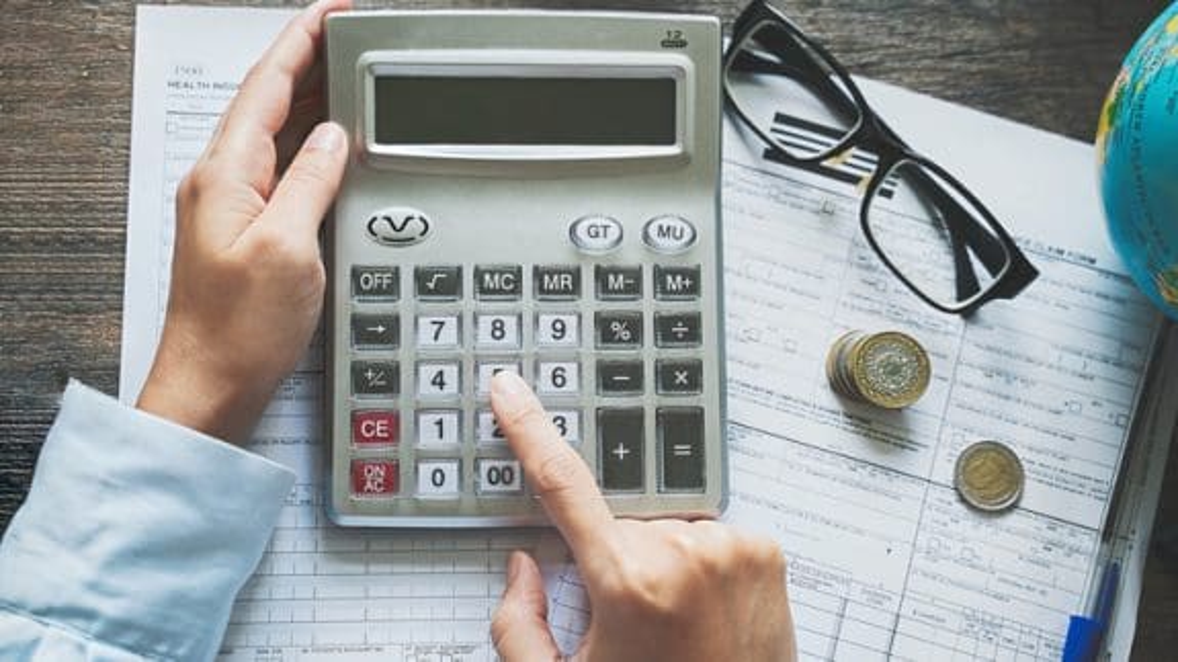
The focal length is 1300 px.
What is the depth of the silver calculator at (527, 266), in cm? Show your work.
Endpoints: (524, 9), (524, 526)
True size ≈ 22.2 cm
Apparent size = 526 - 9 = 517 px
Depth = focal length * true size / apparent size = 1300 * 22.2 / 517 = 55.8 cm
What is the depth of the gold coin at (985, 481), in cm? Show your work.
Endpoints: (989, 440), (989, 513)
True size ≈ 3.4 cm
Apparent size = 513 - 440 = 73 px
Depth = focal length * true size / apparent size = 1300 * 3.4 / 73 = 60.5 cm
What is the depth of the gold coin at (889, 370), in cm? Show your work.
Endpoints: (847, 369), (931, 369)
True size ≈ 3.9 cm
Apparent size = 931 - 847 = 84 px
Depth = focal length * true size / apparent size = 1300 * 3.9 / 84 = 60.4 cm
